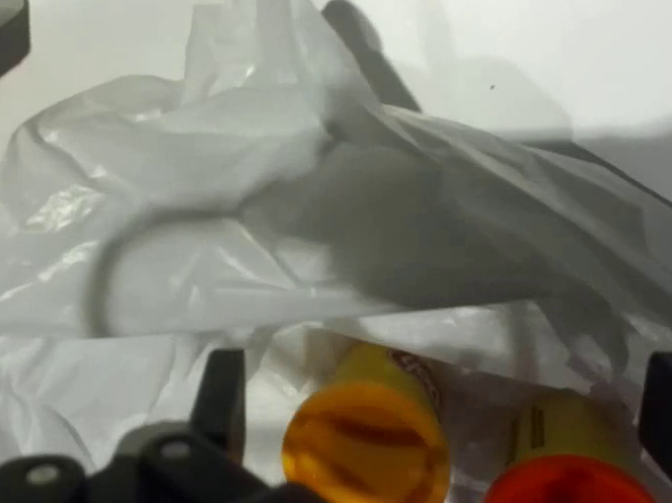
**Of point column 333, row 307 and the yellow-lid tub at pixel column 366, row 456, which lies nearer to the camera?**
The nearer to the camera, of point column 333, row 307 and the yellow-lid tub at pixel column 366, row 456, is point column 333, row 307.

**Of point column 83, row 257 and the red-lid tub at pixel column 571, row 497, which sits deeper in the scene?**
In this photo, of point column 83, row 257 and the red-lid tub at pixel column 571, row 497, the more distant one is the red-lid tub at pixel column 571, row 497.

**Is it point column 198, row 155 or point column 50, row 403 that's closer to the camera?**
Looking at point column 198, row 155 and point column 50, row 403, what sits nearer the lens is point column 198, row 155.

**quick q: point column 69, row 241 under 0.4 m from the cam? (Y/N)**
Y

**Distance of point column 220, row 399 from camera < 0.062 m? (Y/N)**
N

